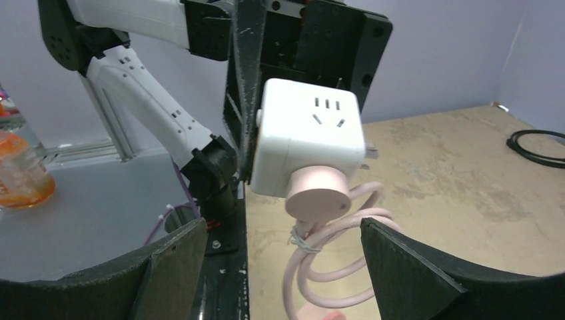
Before grasping the socket at (308, 121), should you move the gripper right?
Answer: yes
If we only count the gripper's forward direction, how far is the socket at (308, 121) from the fingertips? Tell me briefly.
Answer: Estimated 4.3 cm.
